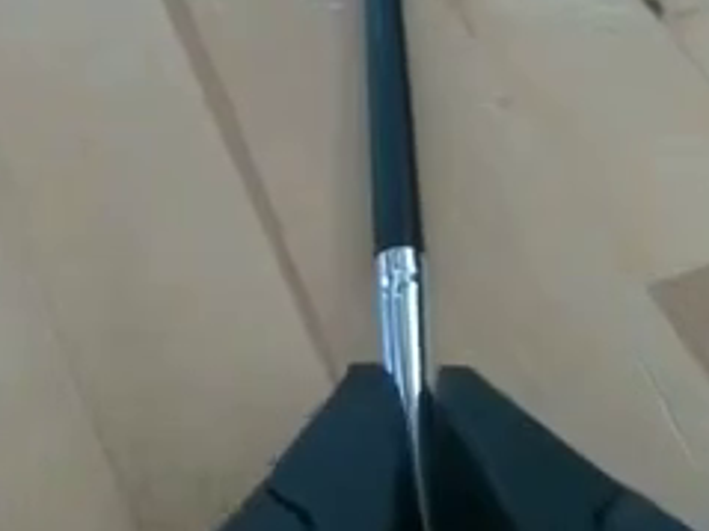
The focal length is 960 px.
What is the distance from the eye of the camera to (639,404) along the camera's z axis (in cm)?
10.2

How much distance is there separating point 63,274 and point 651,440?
0.065m

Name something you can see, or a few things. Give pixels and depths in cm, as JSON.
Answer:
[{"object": "slim dark-handled makeup brush", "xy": [384, 93], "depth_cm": 12.1}]

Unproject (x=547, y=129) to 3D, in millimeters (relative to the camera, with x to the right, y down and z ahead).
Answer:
(24, -17, 122)

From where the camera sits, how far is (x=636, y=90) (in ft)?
0.418

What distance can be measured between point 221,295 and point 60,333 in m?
0.018

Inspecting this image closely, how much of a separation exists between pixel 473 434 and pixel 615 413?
0.021 m

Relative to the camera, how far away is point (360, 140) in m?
0.120

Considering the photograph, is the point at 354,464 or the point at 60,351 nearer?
the point at 354,464

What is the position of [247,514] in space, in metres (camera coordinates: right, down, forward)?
(-0.008, 0.018, 0.071)

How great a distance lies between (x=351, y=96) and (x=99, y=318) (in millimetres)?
44

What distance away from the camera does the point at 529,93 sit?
4.96 inches

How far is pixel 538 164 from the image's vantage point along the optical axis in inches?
4.69

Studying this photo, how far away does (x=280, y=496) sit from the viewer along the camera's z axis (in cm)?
7.4

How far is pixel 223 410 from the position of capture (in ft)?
0.323

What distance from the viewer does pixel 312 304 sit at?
0.106 meters

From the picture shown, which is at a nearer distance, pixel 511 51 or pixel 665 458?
pixel 665 458

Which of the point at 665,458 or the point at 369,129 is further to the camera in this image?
the point at 369,129
